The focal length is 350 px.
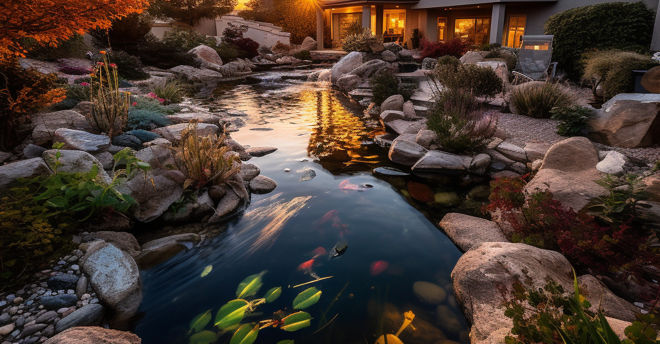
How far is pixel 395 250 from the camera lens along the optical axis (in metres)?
4.05

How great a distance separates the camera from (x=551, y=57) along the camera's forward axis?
496 inches

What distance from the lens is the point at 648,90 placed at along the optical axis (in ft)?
25.0

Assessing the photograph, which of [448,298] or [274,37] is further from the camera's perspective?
[274,37]

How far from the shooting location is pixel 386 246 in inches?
163

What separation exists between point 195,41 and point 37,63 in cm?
1210

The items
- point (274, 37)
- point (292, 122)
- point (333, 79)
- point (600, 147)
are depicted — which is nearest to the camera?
point (600, 147)

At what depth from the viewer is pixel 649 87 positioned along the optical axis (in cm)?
755

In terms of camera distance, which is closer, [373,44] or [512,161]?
[512,161]

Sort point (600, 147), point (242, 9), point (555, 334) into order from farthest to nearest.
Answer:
point (242, 9) → point (600, 147) → point (555, 334)

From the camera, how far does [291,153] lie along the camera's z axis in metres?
7.27

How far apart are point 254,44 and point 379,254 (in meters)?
24.8

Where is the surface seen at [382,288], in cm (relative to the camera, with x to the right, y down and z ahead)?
(51, 114, 341)

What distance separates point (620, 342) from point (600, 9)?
15.5m

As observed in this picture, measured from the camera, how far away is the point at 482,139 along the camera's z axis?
6.38 m

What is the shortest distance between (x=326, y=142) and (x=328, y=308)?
16.6ft

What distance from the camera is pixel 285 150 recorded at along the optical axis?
24.5ft

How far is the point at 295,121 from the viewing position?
989cm

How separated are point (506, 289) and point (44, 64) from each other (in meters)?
14.7

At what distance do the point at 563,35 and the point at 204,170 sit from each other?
575 inches

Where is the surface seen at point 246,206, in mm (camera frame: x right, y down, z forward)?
(-1214, 496, 5063)

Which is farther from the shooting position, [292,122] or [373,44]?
[373,44]

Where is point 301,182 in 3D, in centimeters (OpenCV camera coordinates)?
(-48, 17, 586)
